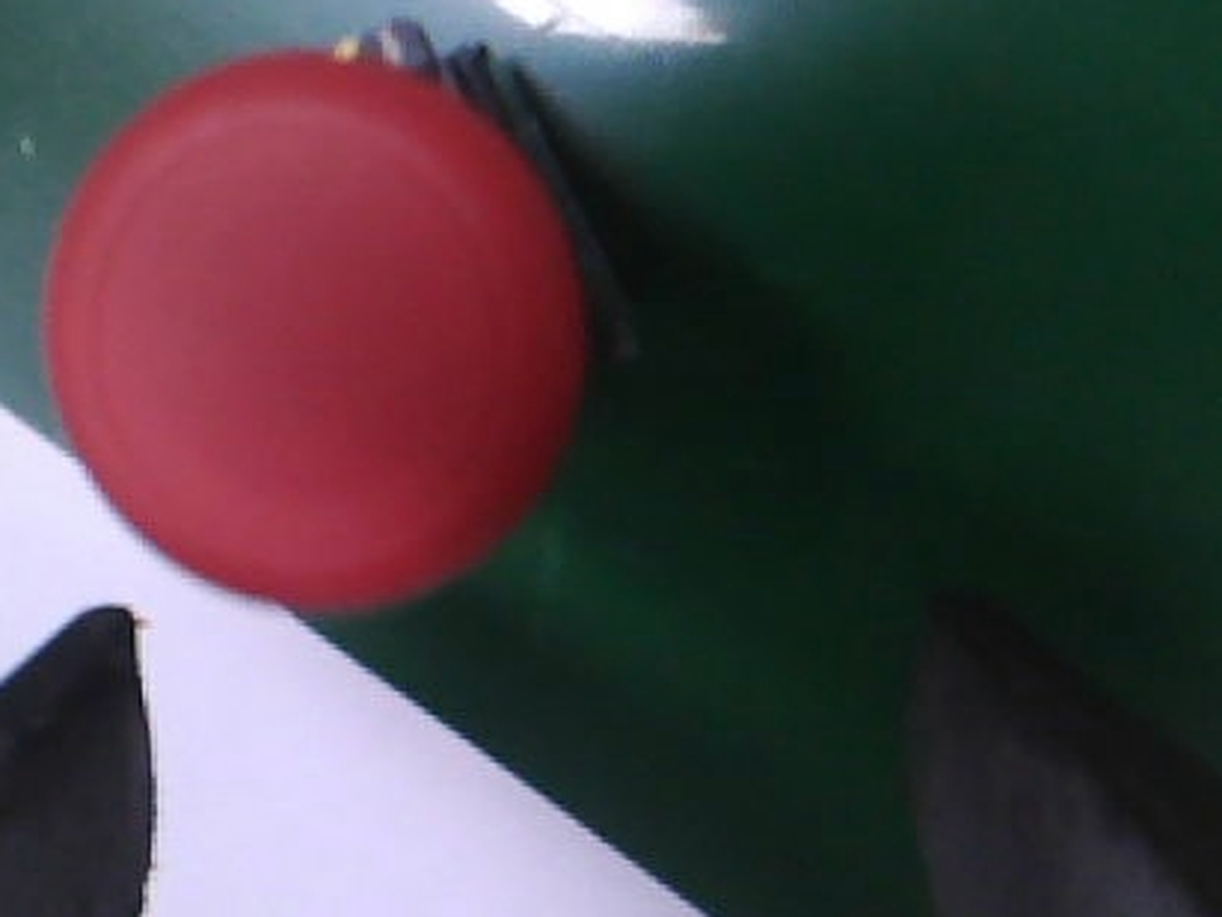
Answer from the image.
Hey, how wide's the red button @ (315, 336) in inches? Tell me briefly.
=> roughly 1.5 inches
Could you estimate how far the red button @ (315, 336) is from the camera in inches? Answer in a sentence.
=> The depth is 3.9 inches.
